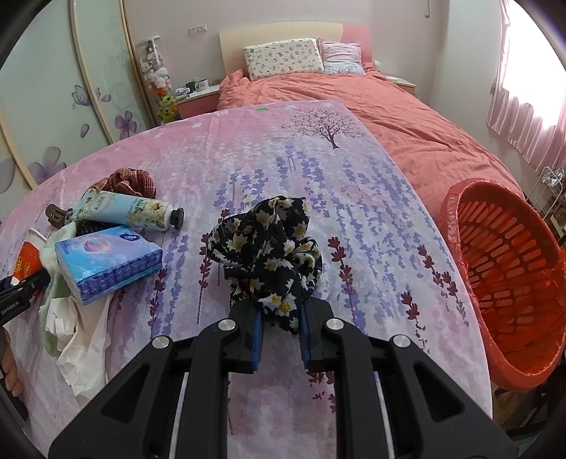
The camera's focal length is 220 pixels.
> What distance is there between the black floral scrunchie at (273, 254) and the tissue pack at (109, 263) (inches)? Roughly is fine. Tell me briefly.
Straight line: 4 in.
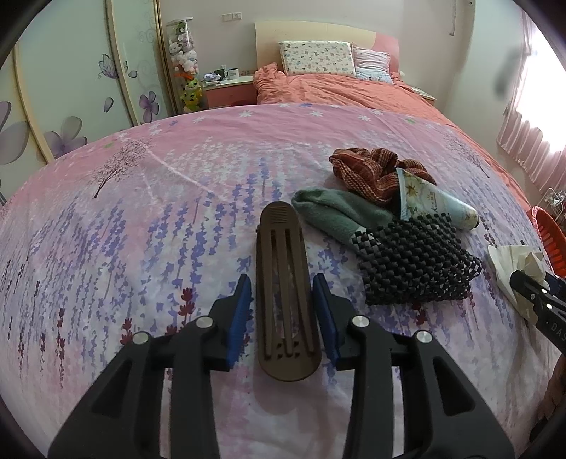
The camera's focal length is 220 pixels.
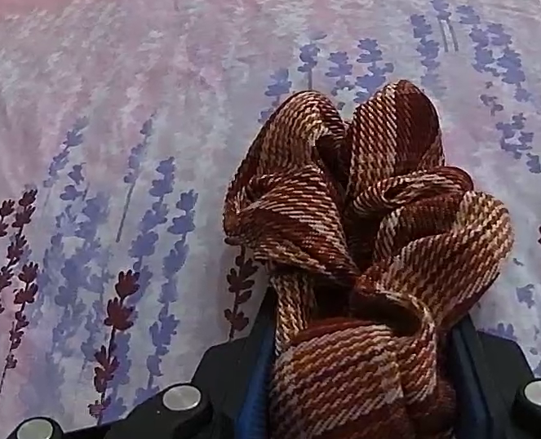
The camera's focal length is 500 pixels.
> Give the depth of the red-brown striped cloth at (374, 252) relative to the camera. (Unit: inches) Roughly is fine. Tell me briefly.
I'd say 4 in.
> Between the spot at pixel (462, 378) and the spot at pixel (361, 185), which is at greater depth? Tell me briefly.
I'd go with the spot at pixel (361, 185).
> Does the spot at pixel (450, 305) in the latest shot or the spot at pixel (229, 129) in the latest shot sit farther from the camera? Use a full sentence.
The spot at pixel (229, 129) in the latest shot is farther.
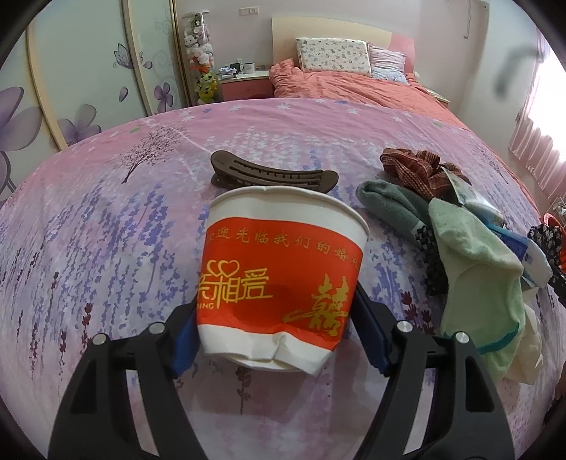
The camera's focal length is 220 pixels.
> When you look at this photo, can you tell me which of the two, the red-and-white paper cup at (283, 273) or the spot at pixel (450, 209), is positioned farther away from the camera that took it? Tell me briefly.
Probably the spot at pixel (450, 209).
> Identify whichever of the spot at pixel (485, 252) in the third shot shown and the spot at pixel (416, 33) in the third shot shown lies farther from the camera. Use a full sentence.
It would be the spot at pixel (416, 33) in the third shot shown.
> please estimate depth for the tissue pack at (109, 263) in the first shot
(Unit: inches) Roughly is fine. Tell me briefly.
I'd estimate 4 in.
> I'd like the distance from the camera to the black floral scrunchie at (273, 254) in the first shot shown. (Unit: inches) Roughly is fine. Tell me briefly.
4 in from the camera.
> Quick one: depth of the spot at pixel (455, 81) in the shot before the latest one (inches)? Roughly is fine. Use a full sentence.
The spot at pixel (455, 81) in the shot before the latest one sits about 7 in away.
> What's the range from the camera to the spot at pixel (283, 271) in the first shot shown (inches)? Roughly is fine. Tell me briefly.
Its depth is about 4 in.
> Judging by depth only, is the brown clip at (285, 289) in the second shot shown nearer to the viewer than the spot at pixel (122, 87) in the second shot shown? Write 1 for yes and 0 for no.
1
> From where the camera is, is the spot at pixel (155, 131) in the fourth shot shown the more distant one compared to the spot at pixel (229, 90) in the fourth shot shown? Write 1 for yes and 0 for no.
0
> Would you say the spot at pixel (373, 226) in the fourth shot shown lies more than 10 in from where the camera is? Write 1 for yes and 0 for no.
0
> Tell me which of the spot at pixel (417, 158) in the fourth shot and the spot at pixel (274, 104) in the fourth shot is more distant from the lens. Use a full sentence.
The more distant is the spot at pixel (274, 104) in the fourth shot.
